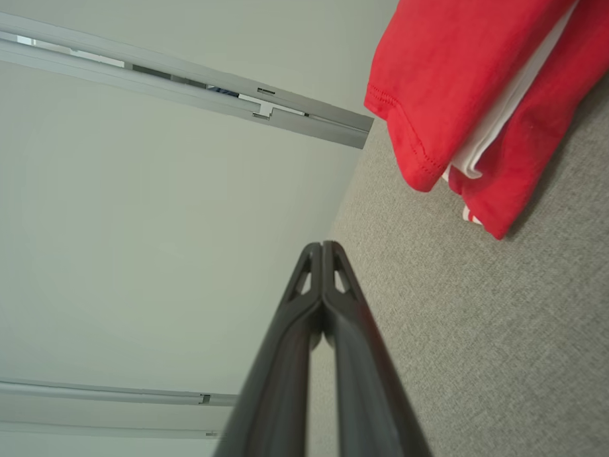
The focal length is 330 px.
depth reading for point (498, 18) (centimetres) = 12.0
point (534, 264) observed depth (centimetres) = 14.3
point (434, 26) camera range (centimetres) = 15.5
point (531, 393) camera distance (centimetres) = 13.6
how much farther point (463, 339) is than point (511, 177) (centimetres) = 3.1
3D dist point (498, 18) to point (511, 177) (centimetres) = 6.5
